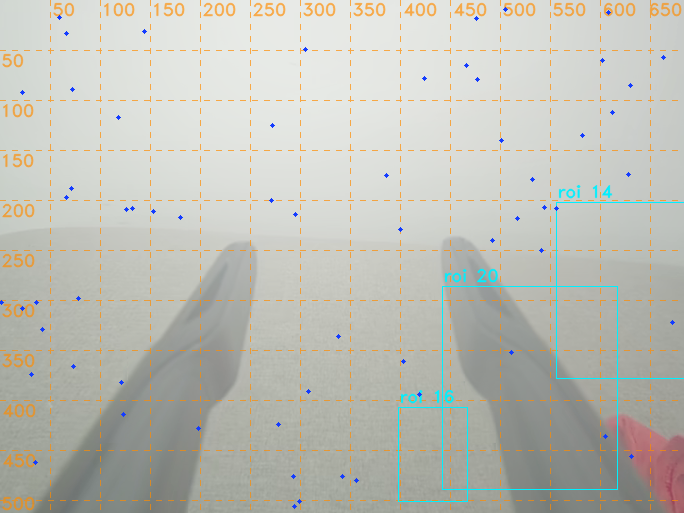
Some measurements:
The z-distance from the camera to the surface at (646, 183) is 690 mm.
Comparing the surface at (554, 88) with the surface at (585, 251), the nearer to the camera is the surface at (554, 88).
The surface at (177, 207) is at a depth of 729 mm.
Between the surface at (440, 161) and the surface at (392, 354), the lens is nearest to the surface at (392, 354).
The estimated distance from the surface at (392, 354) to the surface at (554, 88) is 484 mm.
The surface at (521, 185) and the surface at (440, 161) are 132 mm apart.
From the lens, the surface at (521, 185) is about 694 mm away.
